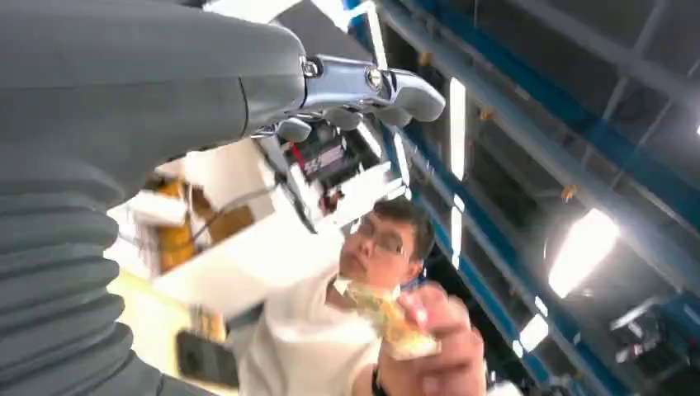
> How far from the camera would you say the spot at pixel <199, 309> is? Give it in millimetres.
That's 643 millimetres.
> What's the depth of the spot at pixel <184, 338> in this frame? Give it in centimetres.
The spot at pixel <184, 338> sits about 57.0 centimetres away.
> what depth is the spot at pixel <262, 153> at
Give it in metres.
The camera is 0.632 metres from the spot at pixel <262, 153>.
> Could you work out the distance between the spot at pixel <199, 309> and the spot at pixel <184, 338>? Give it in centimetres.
Estimated: 7.7 centimetres.
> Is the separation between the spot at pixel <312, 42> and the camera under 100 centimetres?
yes
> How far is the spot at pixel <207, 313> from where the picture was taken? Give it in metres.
Depth: 0.661 metres.
